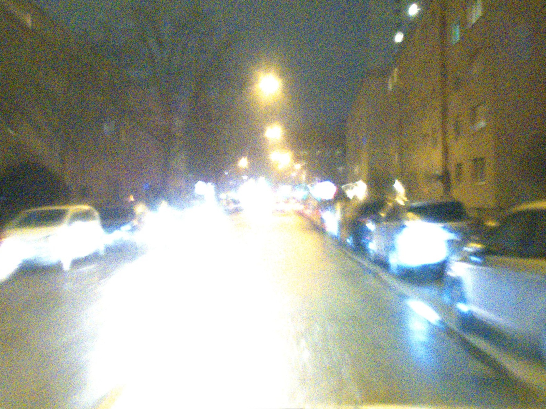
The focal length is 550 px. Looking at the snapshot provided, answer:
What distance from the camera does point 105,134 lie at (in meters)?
25.5

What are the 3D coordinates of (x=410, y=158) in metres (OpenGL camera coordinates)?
(12.57, 4.03, -49.98)

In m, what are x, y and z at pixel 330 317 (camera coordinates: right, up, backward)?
(0.76, -1.44, -7.32)

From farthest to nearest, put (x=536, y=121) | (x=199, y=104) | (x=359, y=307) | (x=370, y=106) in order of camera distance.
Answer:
(x=370, y=106) → (x=199, y=104) → (x=536, y=121) → (x=359, y=307)

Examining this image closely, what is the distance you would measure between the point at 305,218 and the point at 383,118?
21884mm

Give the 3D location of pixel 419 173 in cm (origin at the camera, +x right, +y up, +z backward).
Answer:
(1104, 219, -4121)

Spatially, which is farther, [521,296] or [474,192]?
[474,192]

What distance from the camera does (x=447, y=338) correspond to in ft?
34.8

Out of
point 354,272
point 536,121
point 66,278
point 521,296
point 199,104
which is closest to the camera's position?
point 521,296

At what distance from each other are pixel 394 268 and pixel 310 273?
72.7 inches

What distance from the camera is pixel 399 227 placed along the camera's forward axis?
11.1 m

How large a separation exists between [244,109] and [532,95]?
29425 mm

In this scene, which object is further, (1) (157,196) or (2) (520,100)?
(1) (157,196)

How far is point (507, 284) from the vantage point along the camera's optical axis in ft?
17.8

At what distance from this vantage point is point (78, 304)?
26.3 feet

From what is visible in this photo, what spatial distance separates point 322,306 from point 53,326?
366cm

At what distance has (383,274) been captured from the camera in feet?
35.7

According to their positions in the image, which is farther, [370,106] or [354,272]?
[370,106]

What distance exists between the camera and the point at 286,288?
32.8 feet

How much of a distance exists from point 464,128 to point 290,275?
23725 millimetres

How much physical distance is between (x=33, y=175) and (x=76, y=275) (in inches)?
816

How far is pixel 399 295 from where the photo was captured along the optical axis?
10.6 metres

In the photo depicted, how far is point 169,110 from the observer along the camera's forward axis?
50822mm
